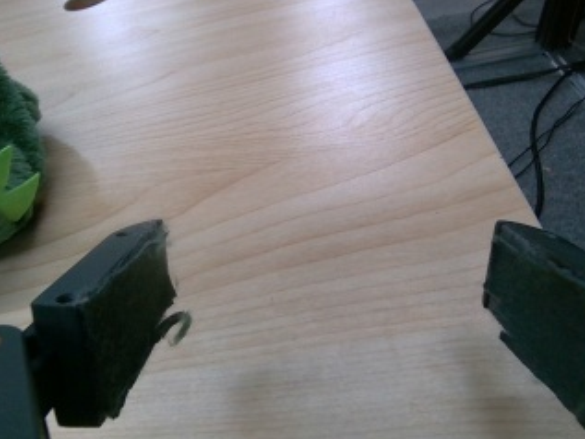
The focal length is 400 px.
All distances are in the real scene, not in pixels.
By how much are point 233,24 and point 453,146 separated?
6.93 inches

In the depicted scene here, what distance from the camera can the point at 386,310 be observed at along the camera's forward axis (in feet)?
0.409

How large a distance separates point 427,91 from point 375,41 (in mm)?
54

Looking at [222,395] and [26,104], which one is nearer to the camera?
[222,395]

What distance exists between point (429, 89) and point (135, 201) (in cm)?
14.4

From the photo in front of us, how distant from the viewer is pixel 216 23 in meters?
0.271

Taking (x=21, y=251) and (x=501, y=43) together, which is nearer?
(x=21, y=251)

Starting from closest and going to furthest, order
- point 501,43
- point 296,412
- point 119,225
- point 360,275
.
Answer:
point 296,412 < point 360,275 < point 119,225 < point 501,43

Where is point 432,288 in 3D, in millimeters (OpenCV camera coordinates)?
(44, 22, 126)

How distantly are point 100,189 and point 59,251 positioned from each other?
3.5cm

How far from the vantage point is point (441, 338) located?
0.116m

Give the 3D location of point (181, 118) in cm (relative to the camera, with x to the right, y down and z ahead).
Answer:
(-5.8, -5.2, 20.9)

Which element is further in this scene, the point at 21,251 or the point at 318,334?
the point at 21,251

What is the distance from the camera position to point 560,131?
103.7cm

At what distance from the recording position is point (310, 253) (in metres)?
0.143

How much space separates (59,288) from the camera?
6.6cm

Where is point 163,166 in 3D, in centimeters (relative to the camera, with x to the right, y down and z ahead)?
(-6.0, -2.5, 18.8)

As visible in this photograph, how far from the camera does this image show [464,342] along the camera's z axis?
115mm

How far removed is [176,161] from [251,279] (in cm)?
7.9

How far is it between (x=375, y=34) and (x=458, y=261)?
0.497 ft

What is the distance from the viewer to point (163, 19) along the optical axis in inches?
11.45

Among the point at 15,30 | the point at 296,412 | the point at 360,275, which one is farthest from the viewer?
the point at 15,30

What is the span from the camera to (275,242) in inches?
5.86
